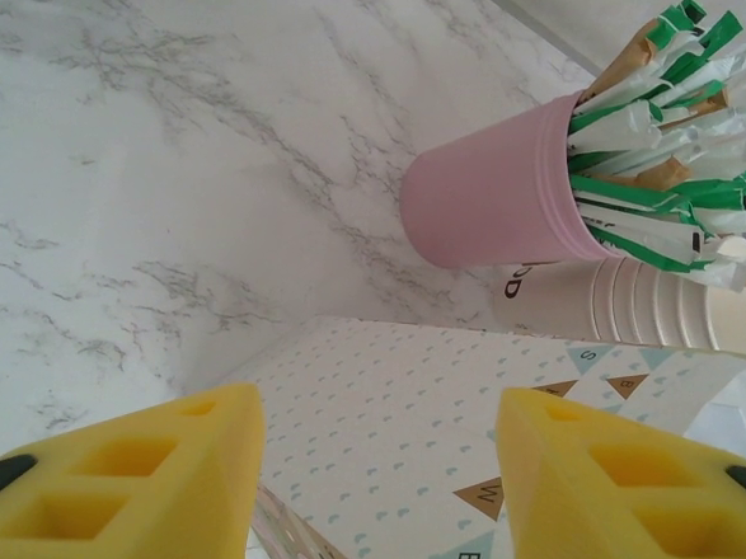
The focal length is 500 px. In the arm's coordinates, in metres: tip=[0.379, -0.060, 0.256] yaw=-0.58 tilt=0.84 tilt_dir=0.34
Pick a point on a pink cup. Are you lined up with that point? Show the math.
Pink cup: at (487, 198)
Spot straight below the gripper: (154, 346)
Error right in the image ≈ 0.184 m
Error up in the image ≈ 0.099 m
Image right, in the arm's axes = (cos(yaw), sin(yaw)) = (cos(-0.58), sin(-0.58)) = (0.836, -0.548)
Image up, in the arm's axes = (-sin(yaw), cos(yaw)) = (0.548, 0.836)
Move = error right × image right + error up × image up = 0.184 × (0.836, -0.548) + 0.099 × (0.548, 0.836) = (0.208, -0.018) m
Goal = tip + move = (0.379, -0.060) + (0.208, -0.018) = (0.587, -0.078) m
Distance to move = √(0.208² + (-0.018)²) = 0.209 m
Lined up (within 0.02 m)? 0.209 ≥ 0.02, so no
